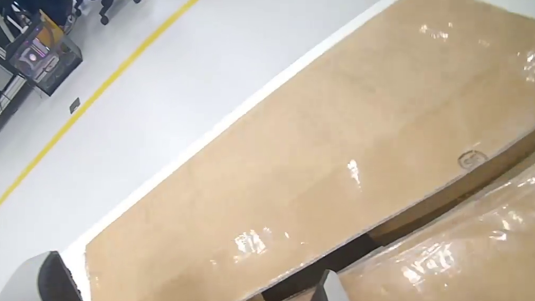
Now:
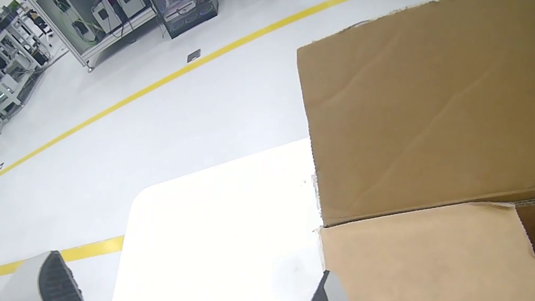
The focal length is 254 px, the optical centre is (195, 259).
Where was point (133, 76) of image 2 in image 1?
[27, 143]
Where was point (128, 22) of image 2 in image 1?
[2, 95]
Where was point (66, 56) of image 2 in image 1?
out of view
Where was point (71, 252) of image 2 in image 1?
out of view
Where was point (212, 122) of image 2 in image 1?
[113, 162]
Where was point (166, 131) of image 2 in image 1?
[75, 185]
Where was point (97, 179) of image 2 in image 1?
[27, 256]
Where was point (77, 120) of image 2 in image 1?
out of view
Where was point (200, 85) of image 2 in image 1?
[91, 131]
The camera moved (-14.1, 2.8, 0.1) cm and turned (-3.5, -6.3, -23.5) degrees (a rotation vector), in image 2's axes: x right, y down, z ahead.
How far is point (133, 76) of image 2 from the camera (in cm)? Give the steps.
Same point in image 1: (27, 143)
Lens distortion: too large to triangulate
Depth ≈ 223.3 cm
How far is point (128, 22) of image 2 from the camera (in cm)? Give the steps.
Same point in image 1: (2, 95)
Lens distortion: too large to triangulate
Depth ≈ 238.4 cm
